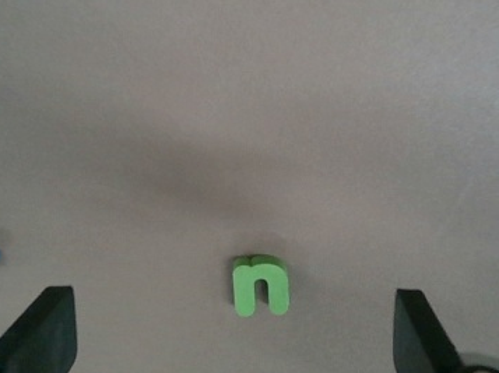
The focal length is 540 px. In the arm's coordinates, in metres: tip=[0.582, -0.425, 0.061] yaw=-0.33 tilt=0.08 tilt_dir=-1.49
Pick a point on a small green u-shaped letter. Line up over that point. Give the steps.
Small green u-shaped letter: pixel (250, 268)
Spot straight below the gripper: (239, 235)
Gap right in the image ≈ 0.004 m
Gap up in the image ≈ -0.012 m
Image right, in the arm's axes = (cos(yaw), sin(yaw)) = (cos(-0.33), sin(-0.33)) = (0.946, -0.324)
Image up, in the arm's axes = (-sin(yaw), cos(yaw)) = (0.324, 0.946)
Move = gap right · image right + gap up · image up = 0.004 · (0.946, -0.324) + (-0.012) · (0.324, 0.946) = (0.000, -0.013) m
Target = tip + move = (0.582, -0.425) + (0.000, -0.013) = (0.582, -0.438) m
Distance to move = √(0.000² + (-0.013)²) = 0.013 m
Lined up already (within 0.02 m)? 0.013 < 0.02, so yes
